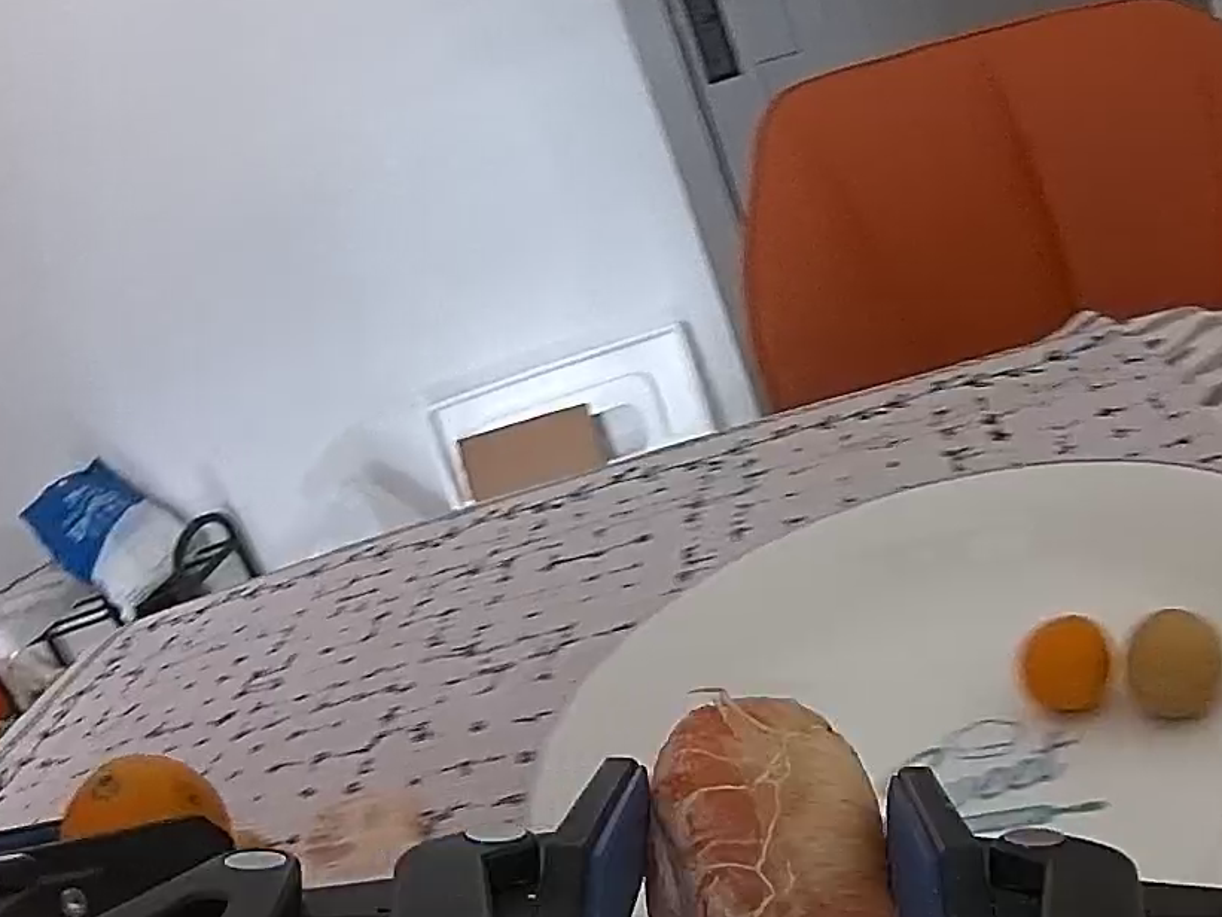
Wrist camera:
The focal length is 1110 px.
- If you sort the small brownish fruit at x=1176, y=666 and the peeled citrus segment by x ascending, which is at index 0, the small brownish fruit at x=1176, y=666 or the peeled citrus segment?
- the peeled citrus segment
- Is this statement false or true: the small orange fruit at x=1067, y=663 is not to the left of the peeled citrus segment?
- true
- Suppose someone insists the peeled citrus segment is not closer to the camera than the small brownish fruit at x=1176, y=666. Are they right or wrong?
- wrong
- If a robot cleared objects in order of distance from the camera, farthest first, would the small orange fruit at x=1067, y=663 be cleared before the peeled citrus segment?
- yes
